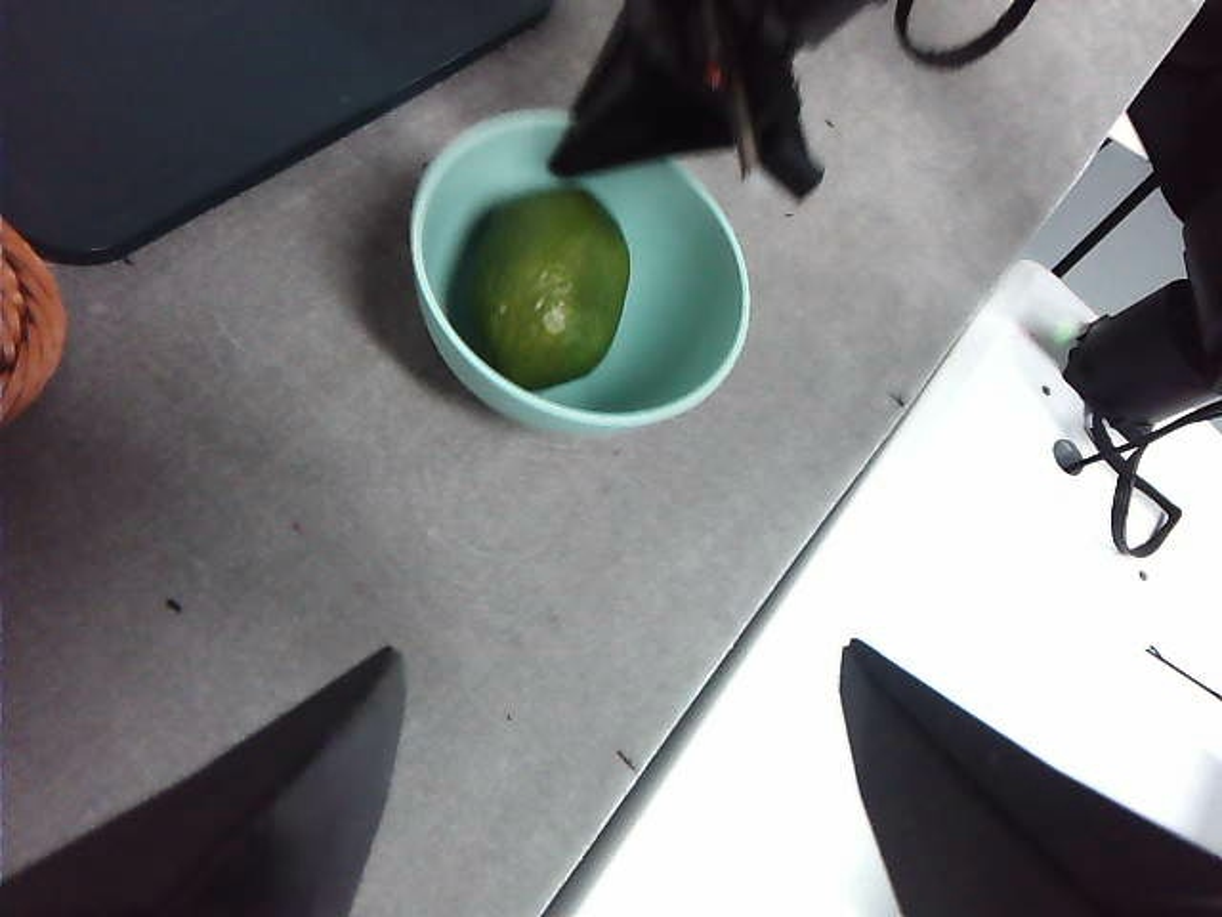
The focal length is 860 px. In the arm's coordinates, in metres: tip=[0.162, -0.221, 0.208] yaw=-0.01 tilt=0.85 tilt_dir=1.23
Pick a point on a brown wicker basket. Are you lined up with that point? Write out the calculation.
Brown wicker basket: pixel (31, 306)
Where the gripper would land if lowered straight down: (433, 783)
Error right in the image ≈ -0.124 m
Error up in the image ≈ 0.109 m
Image right, in the arm's axes = (cos(yaw), sin(yaw)) = (cos(-0.01), sin(-0.01)) = (1.000, -0.010)
Image up, in the arm's axes = (-sin(yaw), cos(yaw)) = (0.010, 1.000)
Move = error right · image right + error up · image up = -0.124 · (1.000, -0.010) + 0.109 · (0.010, 1.000) = (-0.123, 0.110) m
New position = tip + move = (0.162, -0.221) + (-0.123, 0.110) = (0.039, -0.111) m
Distance to move = √((-0.123)² + 0.110²) = 0.165 m
Lined up (within 0.02 m)? 0.165 ≥ 0.02, so no
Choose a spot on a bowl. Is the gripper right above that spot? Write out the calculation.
Bowl: pixel (680, 335)
Where the gripper would land if lowered straight down: (433, 783)
Error right in the image ≈ 0.077 m
Error up in the image ≈ 0.166 m
Image right, in the arm's axes = (cos(yaw), sin(yaw)) = (cos(-0.01), sin(-0.01)) = (1.000, -0.010)
Image up, in the arm's axes = (-sin(yaw), cos(yaw)) = (0.010, 1.000)
Move = error right · image right + error up · image up = 0.077 · (1.000, -0.010) + 0.166 · (0.010, 1.000) = (0.079, 0.165) m
New position = tip + move = (0.162, -0.221) + (0.079, 0.165) = (0.241, -0.056) m
Distance to move = √(0.079² + 0.165²) = 0.183 m
Lined up (within 0.02 m)? 0.183 ≥ 0.02, so no
